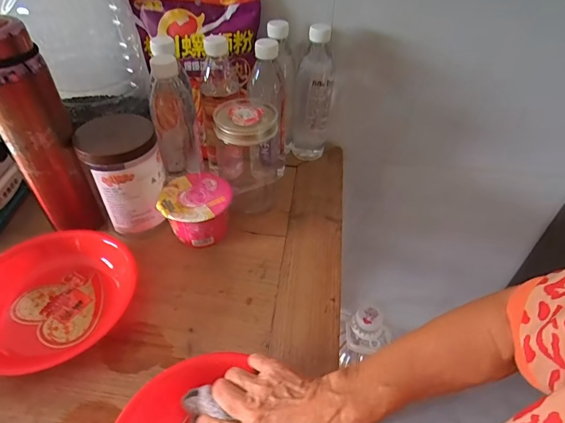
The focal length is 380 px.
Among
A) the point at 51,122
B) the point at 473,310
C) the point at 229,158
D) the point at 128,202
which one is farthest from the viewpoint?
the point at 229,158

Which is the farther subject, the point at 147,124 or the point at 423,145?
the point at 423,145

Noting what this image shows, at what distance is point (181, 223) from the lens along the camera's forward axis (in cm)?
50.0

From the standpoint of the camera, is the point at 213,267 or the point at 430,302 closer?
the point at 213,267

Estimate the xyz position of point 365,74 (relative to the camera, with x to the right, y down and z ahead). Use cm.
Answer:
(14.1, -23.2, 64.4)

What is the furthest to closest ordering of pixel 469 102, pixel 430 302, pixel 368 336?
pixel 430 302 > pixel 368 336 > pixel 469 102

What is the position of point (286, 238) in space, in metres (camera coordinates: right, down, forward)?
(0.006, 0.039, 0.556)

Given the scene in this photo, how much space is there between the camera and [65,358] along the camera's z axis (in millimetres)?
415

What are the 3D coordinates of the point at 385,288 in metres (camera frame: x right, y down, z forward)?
(0.284, 0.213, 1.046)

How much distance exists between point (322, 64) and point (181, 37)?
21.9 cm

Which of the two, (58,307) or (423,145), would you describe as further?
(423,145)

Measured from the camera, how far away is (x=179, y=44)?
579 millimetres

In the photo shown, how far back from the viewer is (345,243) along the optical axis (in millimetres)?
1007

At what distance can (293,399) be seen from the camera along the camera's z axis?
322 millimetres

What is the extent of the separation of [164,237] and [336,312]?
0.870 feet

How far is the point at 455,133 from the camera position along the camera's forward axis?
72.9 cm

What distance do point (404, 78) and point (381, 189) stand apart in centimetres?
26.8

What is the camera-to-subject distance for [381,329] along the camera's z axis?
2.876ft

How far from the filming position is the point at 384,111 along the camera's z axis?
28.46 inches

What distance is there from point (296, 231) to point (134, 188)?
234 millimetres

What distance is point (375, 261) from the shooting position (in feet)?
3.326

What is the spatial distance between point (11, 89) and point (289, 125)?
1.329 ft

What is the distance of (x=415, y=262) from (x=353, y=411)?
2.472 feet
